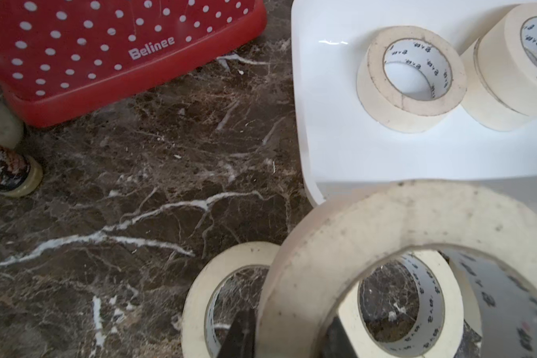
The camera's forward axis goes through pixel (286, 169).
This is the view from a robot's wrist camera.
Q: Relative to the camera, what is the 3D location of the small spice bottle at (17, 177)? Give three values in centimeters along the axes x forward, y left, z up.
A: (23.8, 24.0, -0.4)
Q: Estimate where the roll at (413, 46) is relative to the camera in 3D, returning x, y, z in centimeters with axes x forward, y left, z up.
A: (32.3, -15.5, 14.3)
